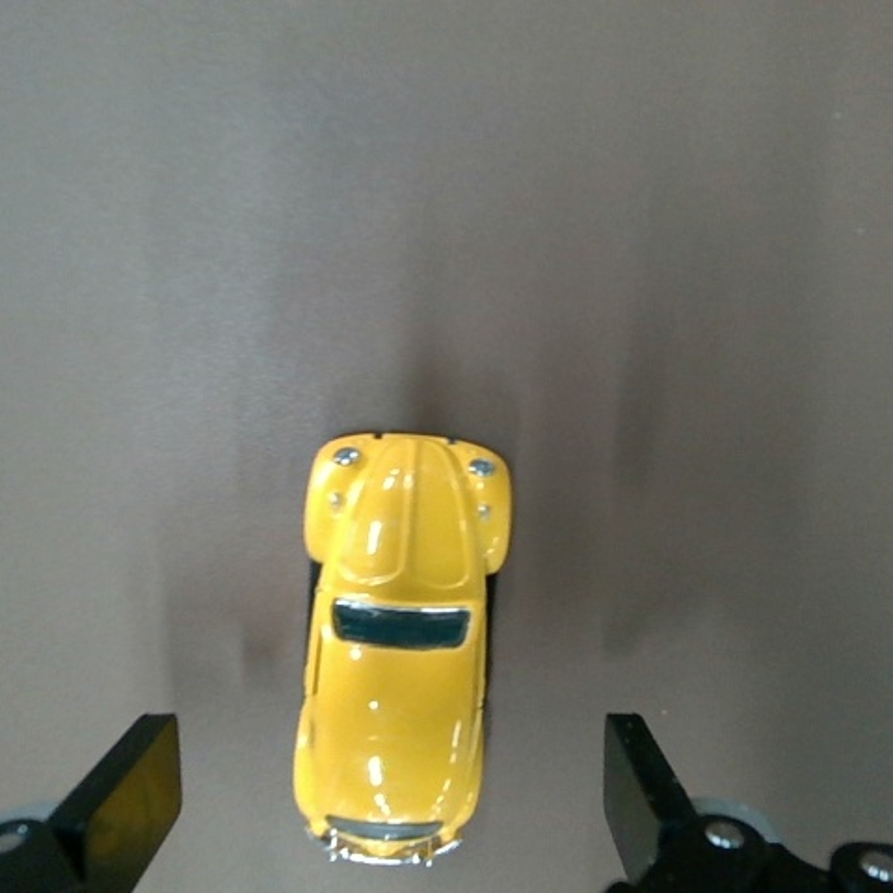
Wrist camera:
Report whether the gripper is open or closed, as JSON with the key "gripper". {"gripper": "open"}
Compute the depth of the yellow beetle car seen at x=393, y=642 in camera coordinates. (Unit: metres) around 0.150 meters
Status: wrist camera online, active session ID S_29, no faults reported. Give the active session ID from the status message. S_29
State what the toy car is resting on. The toy car is resting on a plain grey surface.
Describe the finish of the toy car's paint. Smooth and glossy, with bright reflections
